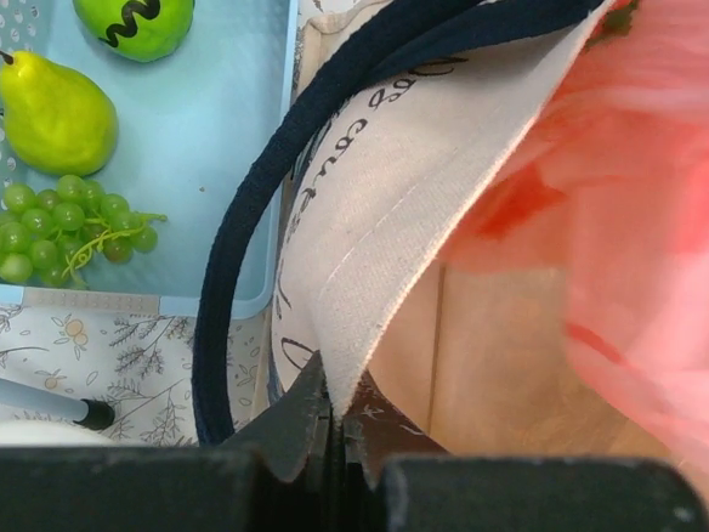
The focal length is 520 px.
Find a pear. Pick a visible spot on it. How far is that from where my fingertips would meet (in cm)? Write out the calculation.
Where the fingertips would meet: pixel (337, 363), depth ≈ 14.9 cm
Pear: pixel (56, 115), depth ≈ 33.1 cm
Ahead = object depth - fingertip depth = 33.1 - 14.9 = 18.2 cm
Right of the fingertips ≈ -18.3 cm
Down from the fingertips ≈ -13.5 cm
Total distance = √(ahead² + right² + down²) = √(18.2² + (-18.3)² + (-13.5)²) = 29.1 cm
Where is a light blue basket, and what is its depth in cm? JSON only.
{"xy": [205, 159], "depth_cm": 39.8}
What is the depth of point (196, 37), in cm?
41.0
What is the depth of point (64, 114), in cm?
33.5
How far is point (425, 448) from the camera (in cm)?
8.1
